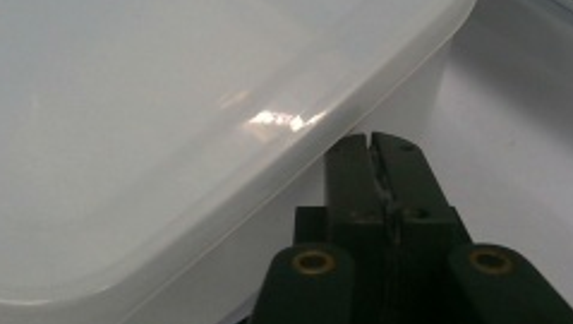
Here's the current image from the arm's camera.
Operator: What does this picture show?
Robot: A black robotic gripper is next to the rim of a shiny, translucent white plastic object with rounded corners, on a pale surface.
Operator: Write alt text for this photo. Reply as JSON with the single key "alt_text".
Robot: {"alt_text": "A black gripper with closed fingers beside the rim of a translucent whitish plastic object"}
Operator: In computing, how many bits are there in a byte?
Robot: Eight bits
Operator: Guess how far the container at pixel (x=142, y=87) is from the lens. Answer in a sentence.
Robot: The container at pixel (x=142, y=87) sits about 18.4 cm away.
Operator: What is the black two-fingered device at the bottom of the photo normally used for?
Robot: It is used for grasping and holding objects.
